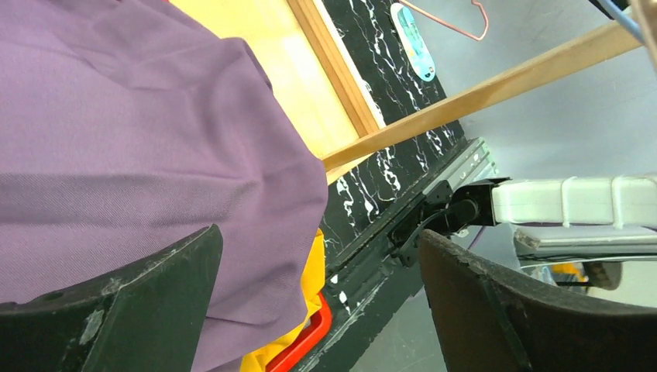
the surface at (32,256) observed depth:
13 centimetres
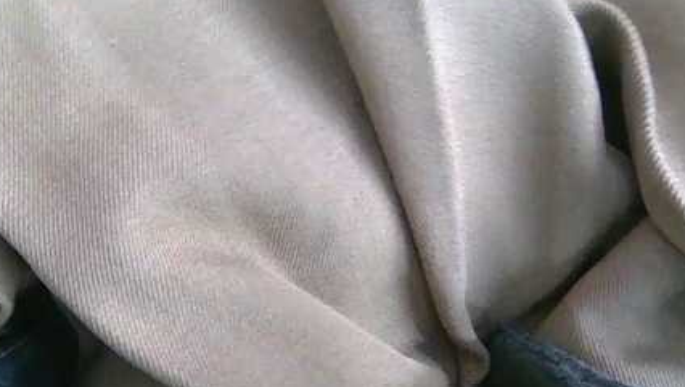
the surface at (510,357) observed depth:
13 centimetres
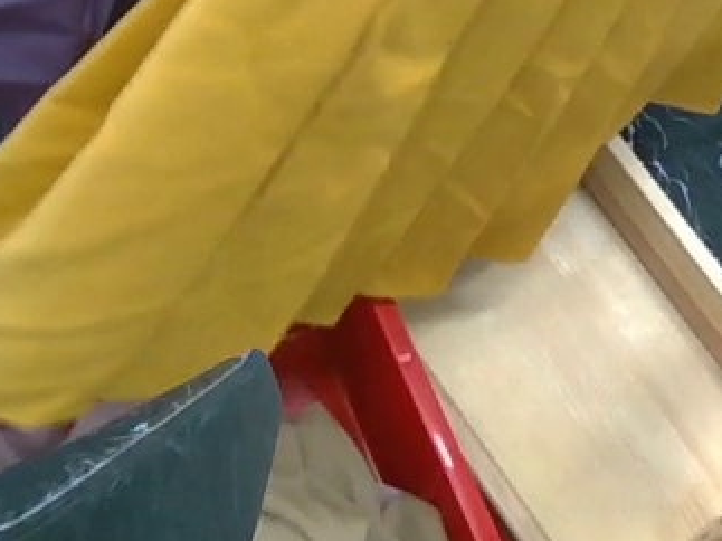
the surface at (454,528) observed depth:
49 centimetres
